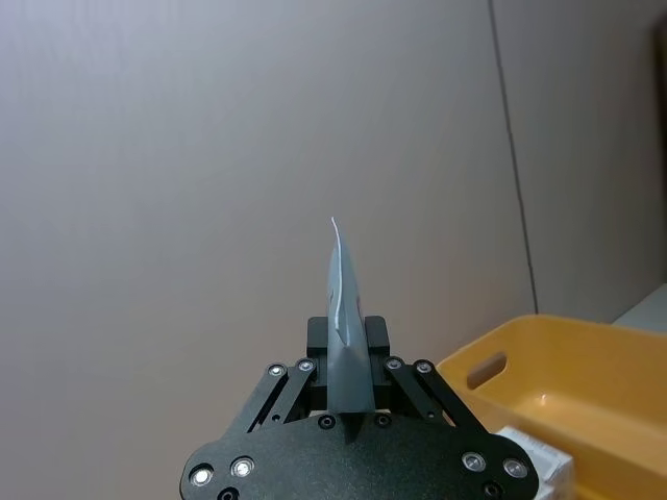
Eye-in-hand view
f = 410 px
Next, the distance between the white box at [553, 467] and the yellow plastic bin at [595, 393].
~246 millimeters
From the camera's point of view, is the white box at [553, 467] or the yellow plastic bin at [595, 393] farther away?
the yellow plastic bin
